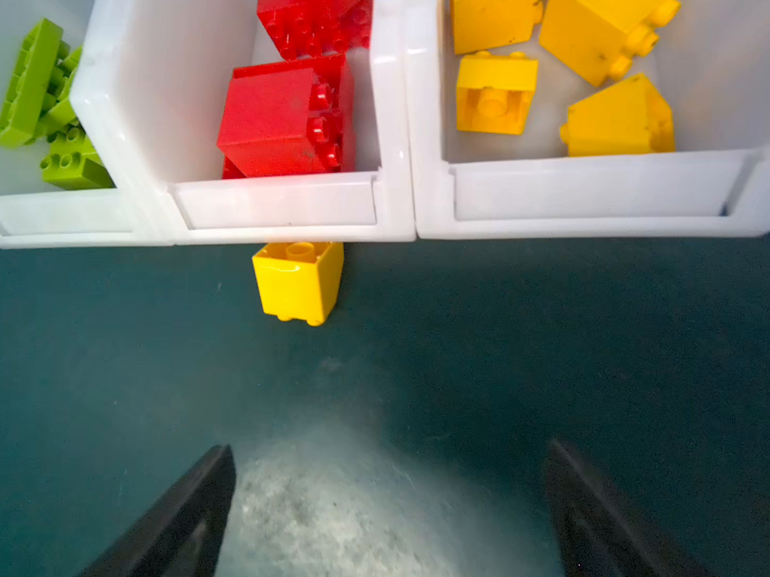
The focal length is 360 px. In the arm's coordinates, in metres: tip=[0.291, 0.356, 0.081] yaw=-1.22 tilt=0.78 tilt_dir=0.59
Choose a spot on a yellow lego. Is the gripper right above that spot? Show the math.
Yellow lego: pixel (297, 270)
Going straight down, the gripper lands at: (406, 428)
Offset right in the picture ≈ -0.042 m
Offset up in the picture ≈ 0.063 m
Picture right, in the arm's axes = (cos(yaw), sin(yaw)) = (cos(-1.22), sin(-1.22)) = (0.344, -0.939)
Picture up, in the arm's axes = (-sin(yaw), cos(yaw)) = (0.939, 0.344)
Move = offset right × picture right + offset up × picture up = -0.042 × (0.344, -0.939) + 0.063 × (0.939, 0.344) = (0.045, 0.061) m
Target = tip + move = (0.291, 0.356) + (0.045, 0.061) = (0.336, 0.417) m
Length of the move = √(0.045² + 0.061²) = 0.076 m
Lined up (within 0.02 m)? 0.076 ≥ 0.02, so no
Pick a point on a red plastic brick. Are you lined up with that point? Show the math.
Red plastic brick: pixel (287, 116)
Going straight down, the gripper lands at: (406, 428)
Offset right in the picture ≈ -0.036 m
Offset up in the picture ≈ 0.114 m
Picture right, in the arm's axes = (cos(yaw), sin(yaw)) = (cos(-1.22), sin(-1.22)) = (0.344, -0.939)
Picture up, in the arm's axes = (-sin(yaw), cos(yaw)) = (0.939, 0.344)
Move = offset right × picture right + offset up × picture up = -0.036 × (0.344, -0.939) + 0.114 × (0.939, 0.344) = (0.095, 0.073) m
Target = tip + move = (0.291, 0.356) + (0.095, 0.073) = (0.386, 0.429) m
Length of the move = √(0.095² + 0.073²) = 0.120 m
Lined up (within 0.02 m)? 0.120 ≥ 0.02, so no
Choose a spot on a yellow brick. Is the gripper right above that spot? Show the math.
Yellow brick: pixel (621, 121)
Going straight down, the gripper lands at: (406, 428)
Offset right in the picture ≈ 0.093 m
Offset up in the picture ≈ 0.111 m
Picture right, in the arm's axes = (cos(yaw), sin(yaw)) = (cos(-1.22), sin(-1.22)) = (0.344, -0.939)
Picture up, in the arm's axes = (-sin(yaw), cos(yaw)) = (0.939, 0.344)
Move = offset right × picture right + offset up × picture up = 0.093 × (0.344, -0.939) + 0.111 × (0.939, 0.344) = (0.136, -0.049) m
Target = tip + move = (0.291, 0.356) + (0.136, -0.049) = (0.427, 0.307) m
Length of the move = √(0.136² + (-0.049)²) = 0.145 m
Lined up (within 0.02 m)? 0.145 ≥ 0.02, so no
